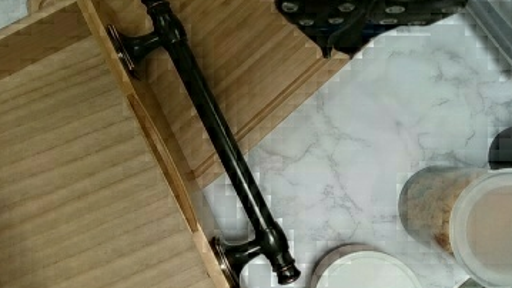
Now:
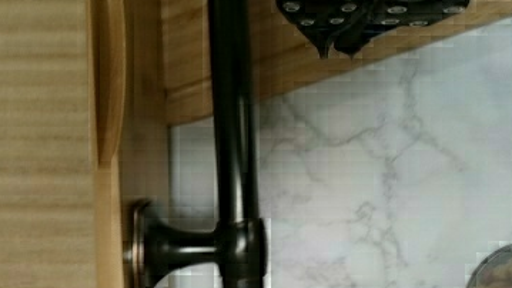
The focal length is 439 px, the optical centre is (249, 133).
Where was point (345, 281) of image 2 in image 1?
[333, 233]
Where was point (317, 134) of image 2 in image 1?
[285, 158]
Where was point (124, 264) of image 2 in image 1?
[223, 271]
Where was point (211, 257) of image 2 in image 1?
[259, 251]
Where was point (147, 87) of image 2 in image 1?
[187, 178]
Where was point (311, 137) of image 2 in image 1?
[282, 161]
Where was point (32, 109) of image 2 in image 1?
[121, 214]
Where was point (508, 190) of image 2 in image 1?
[399, 146]
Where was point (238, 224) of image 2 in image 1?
[266, 230]
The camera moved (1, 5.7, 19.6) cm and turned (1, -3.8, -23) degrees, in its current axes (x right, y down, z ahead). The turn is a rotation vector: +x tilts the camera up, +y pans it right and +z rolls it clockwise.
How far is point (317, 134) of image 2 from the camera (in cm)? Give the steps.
Same point in image 1: (285, 158)
Lens distortion: small
Without the rotation = (285, 158) rotated by (-1, 3.8, 23) degrees = (299, 184)
Disparity in y = 184 - 134 = 50 px
Pixels from centre = 184 - 133 = 51 px
Depth = (focal length * move down - pixels from centre * move ahead) / disparity = (439 * 5.7 - 51 * 19.6) / 50 = (2502.3 - 999.6) / 50 = 1502.7 / 50 = 30.1 cm
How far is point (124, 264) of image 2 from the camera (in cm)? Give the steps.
Same point in image 1: (223, 271)
Lens distortion: small
Without the rotation = (223, 271) rotated by (-1, 3.8, 23) degrees = (198, 263)
Disparity in x = 198 - 124 = 74 px
Pixels from centre = 198 - 249 = -51 px
Depth = (focal length * move right - pixels from centre * move ahead) / disparity = (439 * 1 - (-51) * 19.6) / 74 = (439 - (-999.6)) / 74 = 1438.6 / 74 = 19.4 cm
